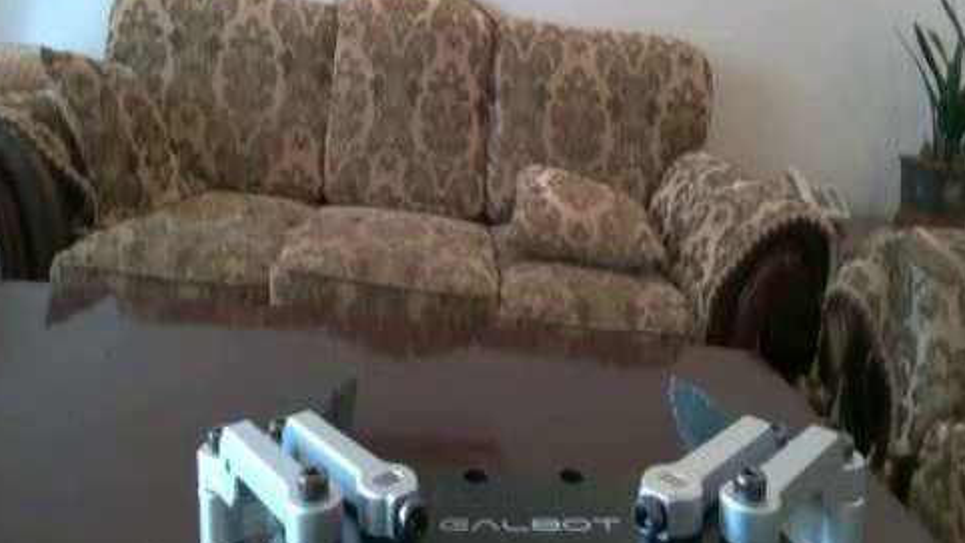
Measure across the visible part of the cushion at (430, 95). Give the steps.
True size ≈ 51.4 cm
Opposite edges: (336, 89), (488, 99)
Size in pixels = √((488 - 336)² + (99 - 89)²) = 152 px
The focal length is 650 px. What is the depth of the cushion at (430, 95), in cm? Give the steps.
Depth = focal length · true size / size in pixels = 650 · 51.4 / 152 = 219.8 cm
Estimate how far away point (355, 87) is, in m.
2.192
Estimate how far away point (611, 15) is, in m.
2.489
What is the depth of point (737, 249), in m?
1.639
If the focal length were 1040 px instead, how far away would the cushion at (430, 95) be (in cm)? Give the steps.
Depth = focal length · true size / size in pixels = 1040 · 51.4 / 152 = 351.7 cm
